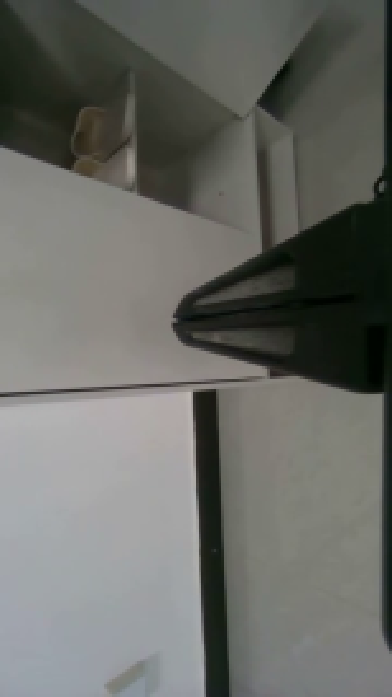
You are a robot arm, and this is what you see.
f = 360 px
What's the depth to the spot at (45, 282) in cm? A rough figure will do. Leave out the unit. 34
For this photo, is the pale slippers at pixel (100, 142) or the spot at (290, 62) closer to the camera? pale slippers at pixel (100, 142)
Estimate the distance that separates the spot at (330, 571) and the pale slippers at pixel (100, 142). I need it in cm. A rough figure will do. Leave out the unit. 82
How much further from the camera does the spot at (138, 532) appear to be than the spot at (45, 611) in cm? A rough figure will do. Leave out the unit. 12
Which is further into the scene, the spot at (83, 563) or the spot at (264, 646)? spot at (264, 646)
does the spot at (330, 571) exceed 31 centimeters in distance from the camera yes
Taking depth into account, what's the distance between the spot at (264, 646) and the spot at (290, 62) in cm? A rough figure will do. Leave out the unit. 119
